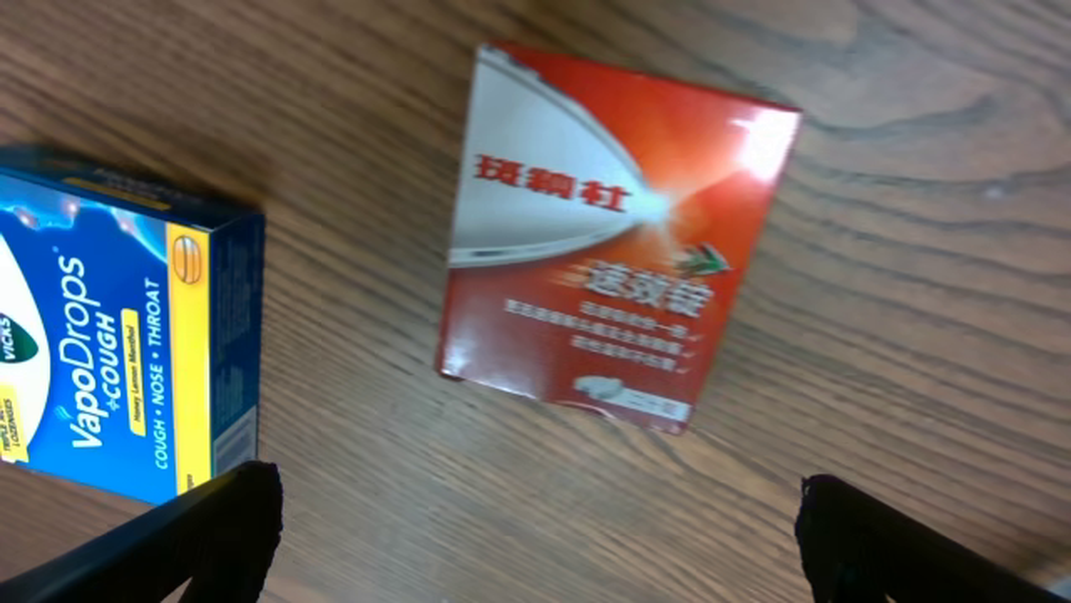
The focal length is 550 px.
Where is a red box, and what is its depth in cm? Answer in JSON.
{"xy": [623, 164], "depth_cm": 12.4}
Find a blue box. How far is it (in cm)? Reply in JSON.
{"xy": [131, 257], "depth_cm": 15.4}
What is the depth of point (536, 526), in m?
0.21
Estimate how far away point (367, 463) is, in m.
0.20
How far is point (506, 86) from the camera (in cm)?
12.2
